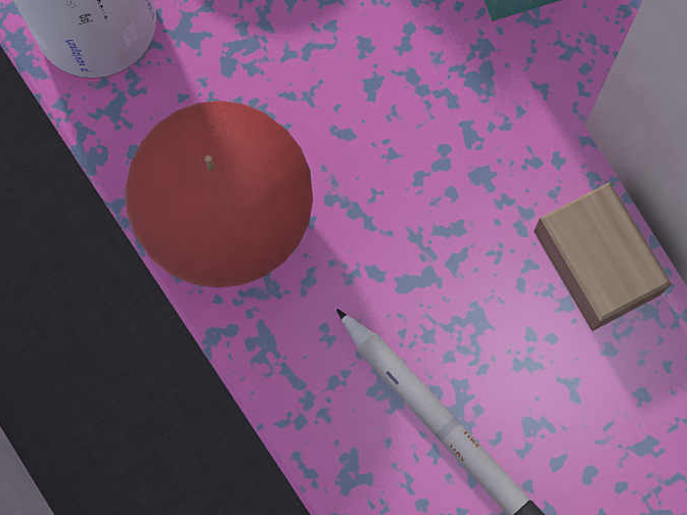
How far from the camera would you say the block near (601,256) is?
0.540 m.
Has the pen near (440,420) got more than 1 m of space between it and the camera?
Nope.
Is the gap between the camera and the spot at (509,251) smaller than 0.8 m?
Yep.
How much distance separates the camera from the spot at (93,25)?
0.533 m.
